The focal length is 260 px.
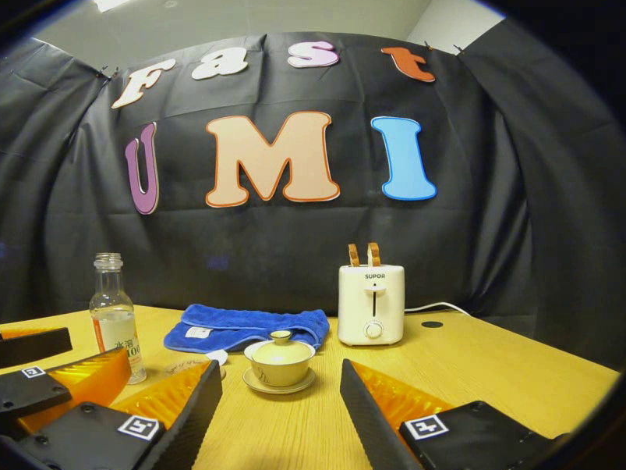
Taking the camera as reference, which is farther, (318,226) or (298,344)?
(318,226)

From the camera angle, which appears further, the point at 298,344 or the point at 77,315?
the point at 77,315

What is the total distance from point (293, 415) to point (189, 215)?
65.5 centimetres

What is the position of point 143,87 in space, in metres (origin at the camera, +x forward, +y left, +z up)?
(0.742, 0.724, 0.794)

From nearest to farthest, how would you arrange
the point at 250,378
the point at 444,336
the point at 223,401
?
the point at 223,401 → the point at 250,378 → the point at 444,336

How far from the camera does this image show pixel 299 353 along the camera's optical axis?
0.903ft

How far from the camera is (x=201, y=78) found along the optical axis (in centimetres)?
72.8

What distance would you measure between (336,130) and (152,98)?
0.77m

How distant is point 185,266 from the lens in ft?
2.25

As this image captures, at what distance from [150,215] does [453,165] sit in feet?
3.21

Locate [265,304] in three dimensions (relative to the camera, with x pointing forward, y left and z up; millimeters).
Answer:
(681, 135, -225)

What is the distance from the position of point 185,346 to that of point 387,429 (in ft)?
1.45

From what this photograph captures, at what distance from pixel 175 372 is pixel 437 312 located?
2.267 feet

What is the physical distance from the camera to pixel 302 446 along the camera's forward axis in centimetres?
15.6

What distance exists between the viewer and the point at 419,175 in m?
0.67

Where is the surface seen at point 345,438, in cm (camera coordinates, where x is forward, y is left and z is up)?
(16.7, -4.2, -22.5)

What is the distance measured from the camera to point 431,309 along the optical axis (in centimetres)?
66.1

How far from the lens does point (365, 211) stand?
0.67 meters

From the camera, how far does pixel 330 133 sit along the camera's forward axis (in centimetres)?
68.4

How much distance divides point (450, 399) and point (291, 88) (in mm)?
955

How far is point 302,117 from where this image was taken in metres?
0.69

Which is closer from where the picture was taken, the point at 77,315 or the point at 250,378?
the point at 250,378

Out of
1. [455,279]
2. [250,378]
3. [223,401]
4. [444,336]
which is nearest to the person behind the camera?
[223,401]
